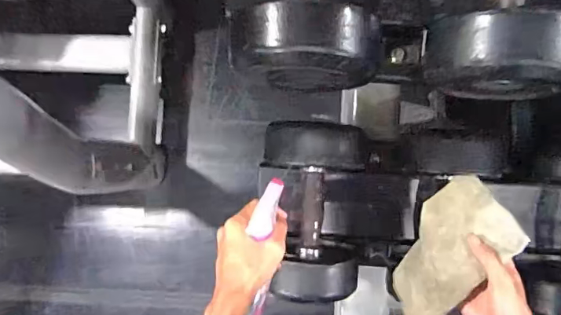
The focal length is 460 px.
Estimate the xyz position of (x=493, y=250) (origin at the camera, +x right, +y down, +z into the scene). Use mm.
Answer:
(225, 98, 463)

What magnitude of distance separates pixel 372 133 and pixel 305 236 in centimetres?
24.6

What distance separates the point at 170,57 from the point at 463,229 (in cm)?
111.0

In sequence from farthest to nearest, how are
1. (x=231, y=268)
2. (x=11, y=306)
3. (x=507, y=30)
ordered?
1. (x=11, y=306)
2. (x=231, y=268)
3. (x=507, y=30)

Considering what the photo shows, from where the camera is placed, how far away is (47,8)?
1534 mm

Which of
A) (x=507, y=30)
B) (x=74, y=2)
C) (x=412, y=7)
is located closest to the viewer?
(x=507, y=30)

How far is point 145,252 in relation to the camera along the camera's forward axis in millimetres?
1405

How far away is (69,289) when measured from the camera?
140.4 cm

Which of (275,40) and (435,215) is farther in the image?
(435,215)

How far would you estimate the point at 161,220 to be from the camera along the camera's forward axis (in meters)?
1.41

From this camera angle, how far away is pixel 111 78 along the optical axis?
5.144ft

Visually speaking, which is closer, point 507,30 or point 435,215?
point 507,30

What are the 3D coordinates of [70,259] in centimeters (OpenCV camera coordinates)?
(-63.7, 31.9, 143.5)

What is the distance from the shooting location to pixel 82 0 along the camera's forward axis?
63.62 inches

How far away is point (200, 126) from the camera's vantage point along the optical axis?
1.44 m

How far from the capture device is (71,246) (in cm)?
143.8

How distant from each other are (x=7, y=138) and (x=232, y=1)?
442mm

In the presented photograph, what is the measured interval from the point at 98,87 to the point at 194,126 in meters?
0.36

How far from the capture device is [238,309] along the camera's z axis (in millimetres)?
461

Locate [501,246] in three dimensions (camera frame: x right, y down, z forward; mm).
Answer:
(233, 94, 461)

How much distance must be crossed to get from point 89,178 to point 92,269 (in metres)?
0.54

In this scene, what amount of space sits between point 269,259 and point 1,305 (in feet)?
4.24

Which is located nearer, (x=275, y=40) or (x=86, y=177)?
(x=275, y=40)
